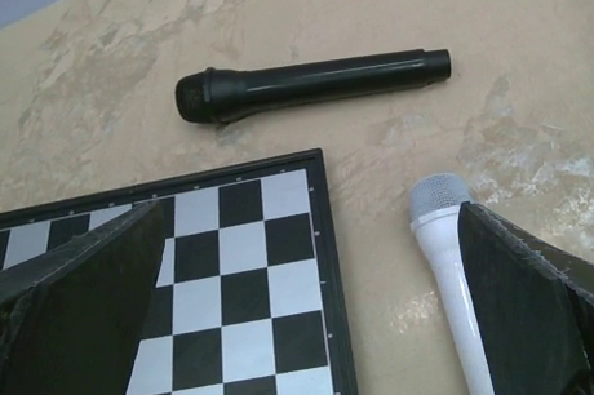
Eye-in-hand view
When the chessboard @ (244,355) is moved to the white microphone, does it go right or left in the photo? right
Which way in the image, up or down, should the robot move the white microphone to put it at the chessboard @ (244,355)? down
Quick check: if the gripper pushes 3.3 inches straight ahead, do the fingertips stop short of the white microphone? yes
